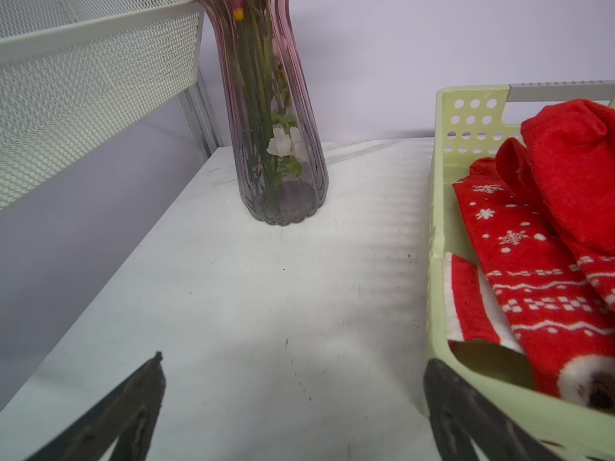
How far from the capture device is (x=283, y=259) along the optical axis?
25.3 cm

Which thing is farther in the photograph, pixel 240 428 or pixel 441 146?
pixel 441 146

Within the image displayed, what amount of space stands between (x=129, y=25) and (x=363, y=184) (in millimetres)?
252

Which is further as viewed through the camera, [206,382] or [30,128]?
[206,382]

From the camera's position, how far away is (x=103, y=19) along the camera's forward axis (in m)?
0.126

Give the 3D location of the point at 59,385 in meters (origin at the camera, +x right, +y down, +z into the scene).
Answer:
(-0.191, 0.112, 0.193)

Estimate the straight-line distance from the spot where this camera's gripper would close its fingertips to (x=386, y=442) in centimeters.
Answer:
9.4

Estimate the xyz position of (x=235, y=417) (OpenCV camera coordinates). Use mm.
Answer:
(-46, 112, 166)

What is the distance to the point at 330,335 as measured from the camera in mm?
195

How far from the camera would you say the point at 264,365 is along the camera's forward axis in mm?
186

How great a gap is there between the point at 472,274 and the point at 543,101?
0.198 m

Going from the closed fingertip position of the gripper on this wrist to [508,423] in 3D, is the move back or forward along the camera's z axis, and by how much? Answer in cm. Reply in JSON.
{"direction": "back", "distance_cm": 2.5}

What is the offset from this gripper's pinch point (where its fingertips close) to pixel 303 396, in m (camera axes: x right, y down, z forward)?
(0.001, 0.051, 0.073)

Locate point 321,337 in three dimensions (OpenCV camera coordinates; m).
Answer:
(0.010, 0.075, 0.194)

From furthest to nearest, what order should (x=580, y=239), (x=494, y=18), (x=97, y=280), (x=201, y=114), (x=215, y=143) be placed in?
(x=215, y=143) > (x=201, y=114) > (x=494, y=18) > (x=97, y=280) > (x=580, y=239)

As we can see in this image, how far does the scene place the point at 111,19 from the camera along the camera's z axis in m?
0.129

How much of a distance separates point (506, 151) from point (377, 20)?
23.5 cm

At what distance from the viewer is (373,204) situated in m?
0.293

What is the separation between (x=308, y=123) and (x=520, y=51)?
0.295 meters

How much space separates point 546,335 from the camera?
136mm

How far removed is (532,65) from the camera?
334 mm

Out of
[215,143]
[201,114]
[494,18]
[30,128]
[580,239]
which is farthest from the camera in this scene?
[215,143]

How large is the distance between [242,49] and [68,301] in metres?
0.277

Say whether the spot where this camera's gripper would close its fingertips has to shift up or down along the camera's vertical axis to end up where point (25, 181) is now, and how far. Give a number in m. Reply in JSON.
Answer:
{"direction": "up", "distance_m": 0.072}

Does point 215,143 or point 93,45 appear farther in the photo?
point 215,143

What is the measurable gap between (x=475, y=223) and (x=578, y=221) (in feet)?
0.186

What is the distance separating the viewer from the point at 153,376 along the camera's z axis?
3.28 inches
